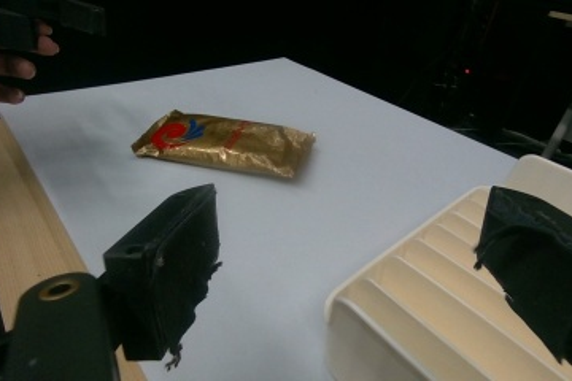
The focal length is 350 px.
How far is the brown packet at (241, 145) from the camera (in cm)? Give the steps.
True span ≈ 19.2 cm
Opposite edges: (147, 131), (307, 155)
Apparent span = √((307 − 147)² + (155 − 131)²) = 162 px
Distance = focal length × true span ÷ apparent span = 350 × 19.2 ÷ 162 = 41.5 cm
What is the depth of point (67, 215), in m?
0.308
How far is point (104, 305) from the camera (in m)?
0.063
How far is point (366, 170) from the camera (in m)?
0.418
